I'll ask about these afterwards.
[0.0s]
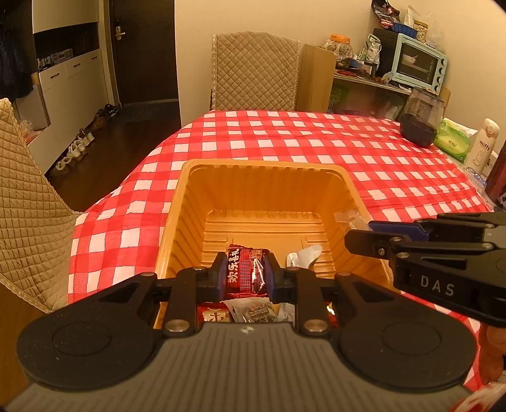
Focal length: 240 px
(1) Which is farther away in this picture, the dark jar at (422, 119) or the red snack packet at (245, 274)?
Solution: the dark jar
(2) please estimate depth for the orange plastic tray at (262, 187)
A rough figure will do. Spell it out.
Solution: thirty centimetres
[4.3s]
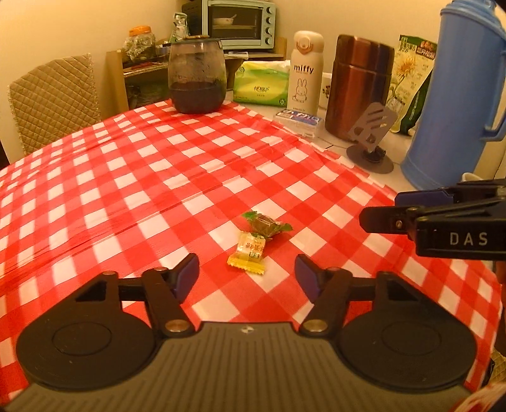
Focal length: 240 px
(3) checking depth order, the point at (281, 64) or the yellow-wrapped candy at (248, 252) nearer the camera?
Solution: the yellow-wrapped candy at (248, 252)
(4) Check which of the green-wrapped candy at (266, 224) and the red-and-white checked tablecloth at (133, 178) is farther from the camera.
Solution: the red-and-white checked tablecloth
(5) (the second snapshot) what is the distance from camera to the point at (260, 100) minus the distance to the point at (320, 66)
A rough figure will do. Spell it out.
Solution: thirteen centimetres
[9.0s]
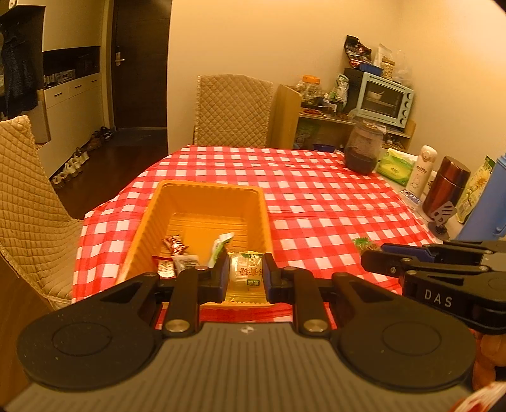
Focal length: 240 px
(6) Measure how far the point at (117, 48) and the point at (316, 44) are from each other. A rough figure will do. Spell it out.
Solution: two hundred fifty-nine centimetres
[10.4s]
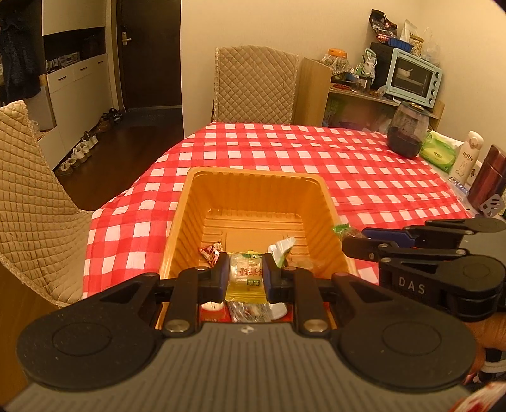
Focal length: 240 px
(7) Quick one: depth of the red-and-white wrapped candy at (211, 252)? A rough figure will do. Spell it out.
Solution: thirty-one centimetres
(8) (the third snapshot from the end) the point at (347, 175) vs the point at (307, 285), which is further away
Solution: the point at (347, 175)
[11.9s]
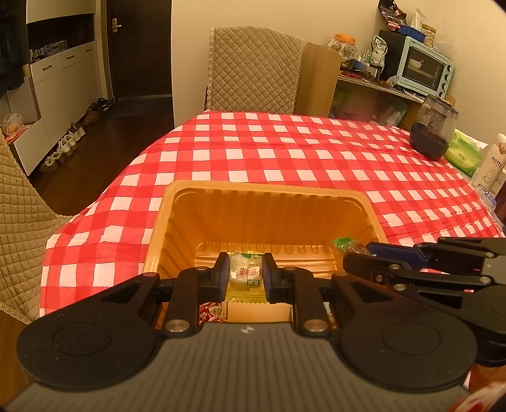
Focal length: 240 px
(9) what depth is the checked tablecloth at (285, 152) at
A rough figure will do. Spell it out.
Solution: forty-one centimetres
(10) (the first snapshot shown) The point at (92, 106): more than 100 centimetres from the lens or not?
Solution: yep
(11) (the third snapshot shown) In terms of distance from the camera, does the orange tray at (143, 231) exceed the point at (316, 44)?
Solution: nope
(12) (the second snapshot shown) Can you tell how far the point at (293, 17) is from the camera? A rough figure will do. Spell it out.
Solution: ninety-seven centimetres
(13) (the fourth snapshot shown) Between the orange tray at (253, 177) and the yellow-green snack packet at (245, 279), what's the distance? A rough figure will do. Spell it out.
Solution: twenty-four centimetres
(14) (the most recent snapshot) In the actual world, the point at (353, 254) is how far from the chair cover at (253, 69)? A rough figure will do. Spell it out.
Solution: one hundred two centimetres
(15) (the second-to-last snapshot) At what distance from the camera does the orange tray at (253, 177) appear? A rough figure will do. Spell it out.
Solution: thirty-six centimetres
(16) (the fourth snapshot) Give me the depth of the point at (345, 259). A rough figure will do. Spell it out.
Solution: twenty-five centimetres
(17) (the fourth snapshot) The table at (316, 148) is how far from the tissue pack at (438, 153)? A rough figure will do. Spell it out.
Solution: forty-eight centimetres
